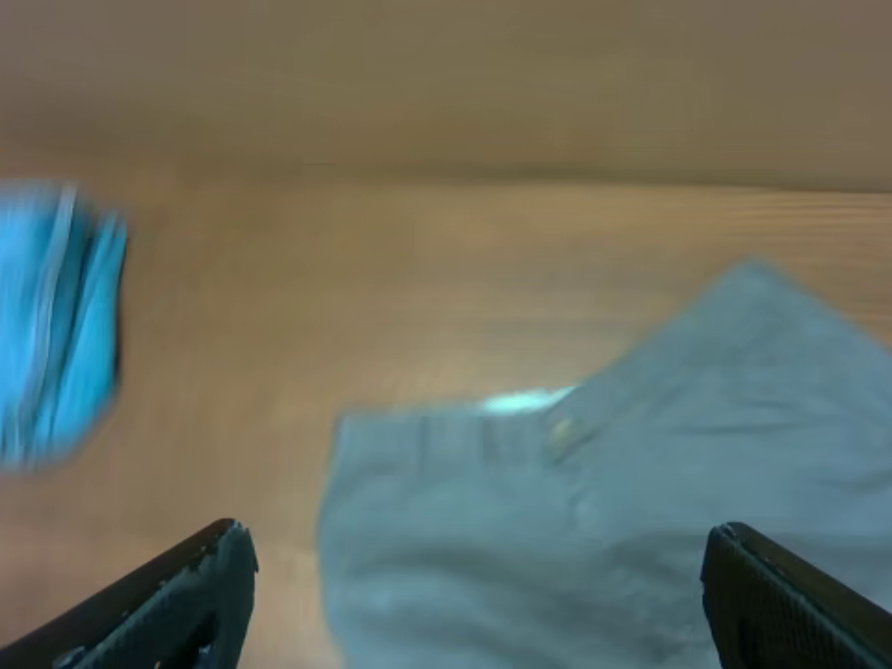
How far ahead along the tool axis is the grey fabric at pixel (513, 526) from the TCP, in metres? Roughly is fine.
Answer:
0.29
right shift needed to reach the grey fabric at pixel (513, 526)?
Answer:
yes
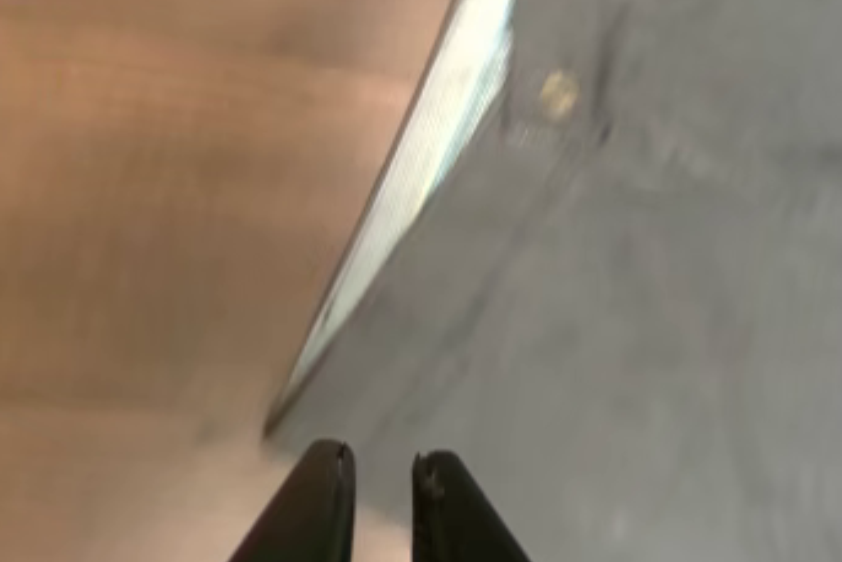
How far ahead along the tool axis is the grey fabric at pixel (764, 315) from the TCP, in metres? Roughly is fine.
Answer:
0.23
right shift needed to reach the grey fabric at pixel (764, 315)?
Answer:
yes
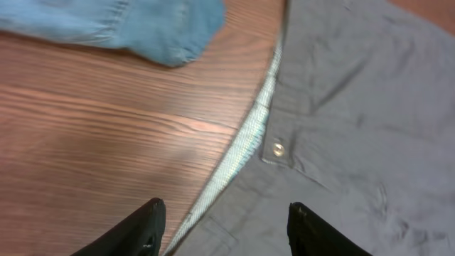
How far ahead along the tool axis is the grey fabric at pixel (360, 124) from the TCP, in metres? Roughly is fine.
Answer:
0.24
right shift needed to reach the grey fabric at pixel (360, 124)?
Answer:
yes
